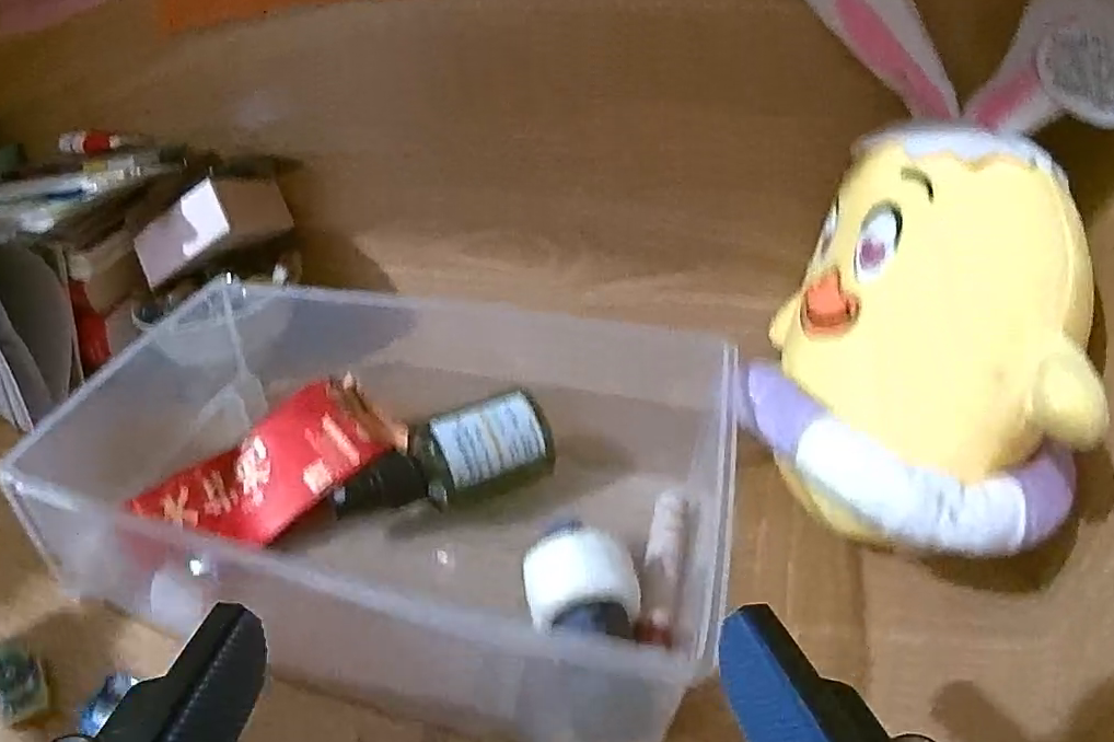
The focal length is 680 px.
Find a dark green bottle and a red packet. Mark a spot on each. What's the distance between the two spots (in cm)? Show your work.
Dark green bottle: pixel (490, 447), depth ≈ 27.6 cm
Red packet: pixel (321, 437), depth ≈ 29.9 cm
Difference across the image ≈ 7.6 cm
Depth difference = 29.9 - 27.6 = 2.3 cm
Total distance = √(difference across the image² + depth difference²) = √(7.6² + 2.3²) = 7.9 cm
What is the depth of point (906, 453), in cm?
19.9
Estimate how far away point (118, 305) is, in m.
0.373
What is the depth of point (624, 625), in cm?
21.6
